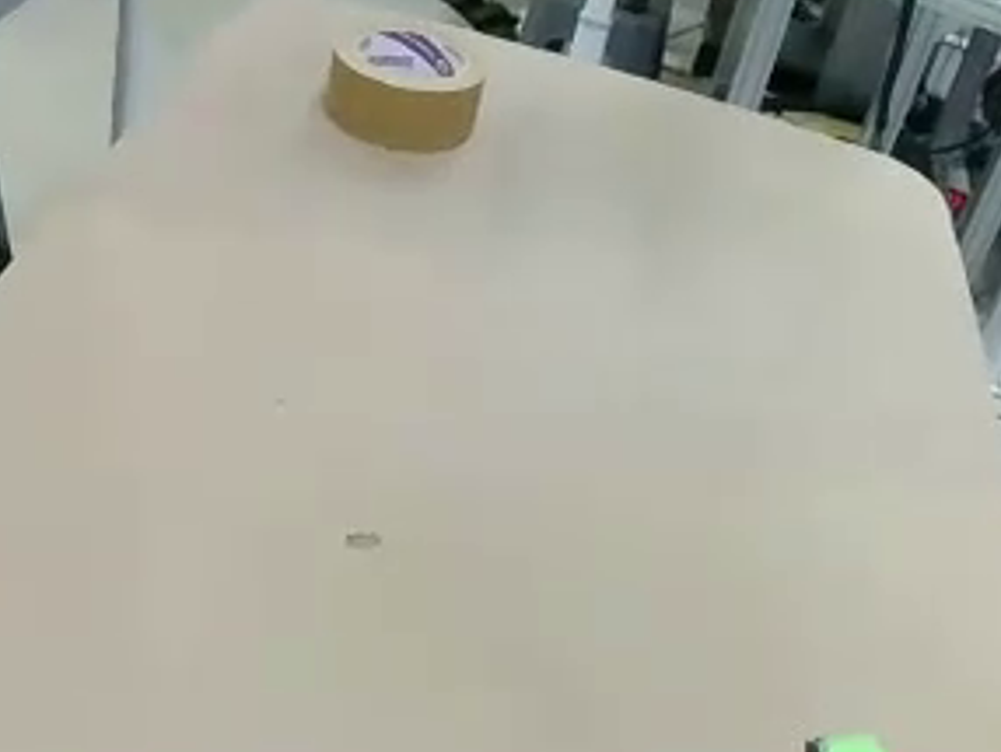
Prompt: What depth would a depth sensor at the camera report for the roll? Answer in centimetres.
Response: 83.8cm

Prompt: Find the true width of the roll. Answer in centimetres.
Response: 10.3cm

